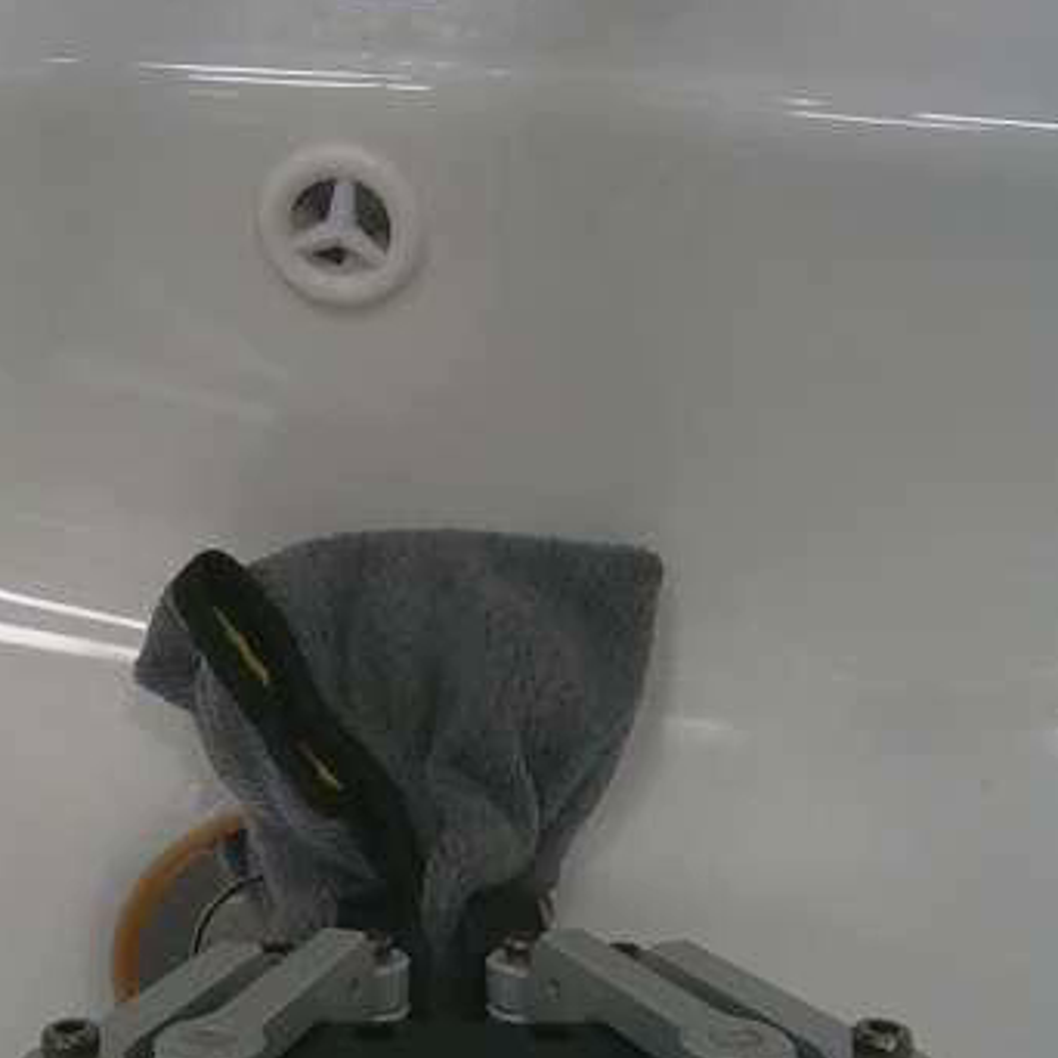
The breadth of the drain near (341, 230) is about three centimetres.
Straight-line distance, the washbasin near (886, 252) to the drain near (341, 230): nine centimetres.
